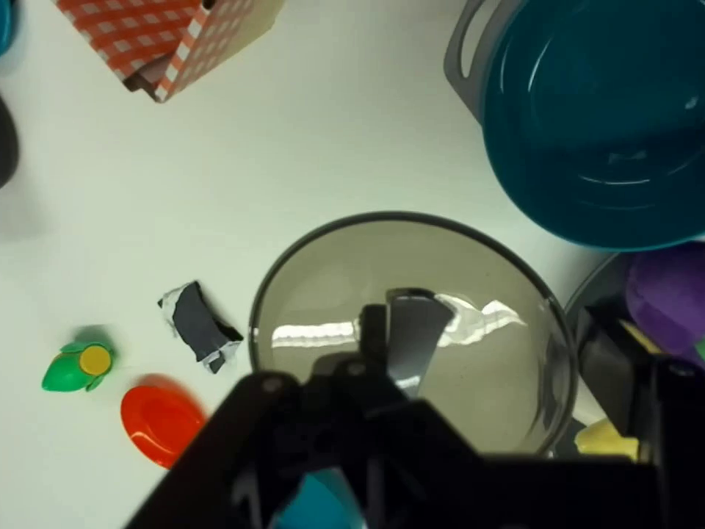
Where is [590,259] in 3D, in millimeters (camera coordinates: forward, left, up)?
(295, -134, 3)

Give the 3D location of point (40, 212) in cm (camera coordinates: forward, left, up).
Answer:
(48.7, 27.2, 4.5)

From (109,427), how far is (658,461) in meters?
0.59

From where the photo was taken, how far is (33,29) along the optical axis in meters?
0.41

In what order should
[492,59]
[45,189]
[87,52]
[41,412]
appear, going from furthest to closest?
[41,412] → [45,189] → [87,52] → [492,59]

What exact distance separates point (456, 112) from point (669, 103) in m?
0.10

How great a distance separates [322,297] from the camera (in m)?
0.18

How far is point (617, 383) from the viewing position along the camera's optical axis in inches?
5.26

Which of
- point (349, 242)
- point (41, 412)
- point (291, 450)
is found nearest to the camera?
point (291, 450)

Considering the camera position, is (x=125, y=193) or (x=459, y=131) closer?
(x=459, y=131)

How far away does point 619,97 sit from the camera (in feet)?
0.84

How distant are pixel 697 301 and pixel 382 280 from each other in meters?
0.14

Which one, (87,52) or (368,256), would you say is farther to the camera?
(87,52)

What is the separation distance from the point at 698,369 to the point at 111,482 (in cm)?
64.0

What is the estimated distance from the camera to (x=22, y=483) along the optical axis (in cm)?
71.0

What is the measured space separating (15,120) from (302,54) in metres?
0.28

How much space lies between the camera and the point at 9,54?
0.43m

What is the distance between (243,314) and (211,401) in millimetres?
108

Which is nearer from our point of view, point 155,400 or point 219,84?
point 219,84

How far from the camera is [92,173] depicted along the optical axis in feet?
1.44

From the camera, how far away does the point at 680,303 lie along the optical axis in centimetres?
22.3

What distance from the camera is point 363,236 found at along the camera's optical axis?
17.0 centimetres

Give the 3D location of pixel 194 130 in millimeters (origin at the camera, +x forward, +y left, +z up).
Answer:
(379, 108, 93)
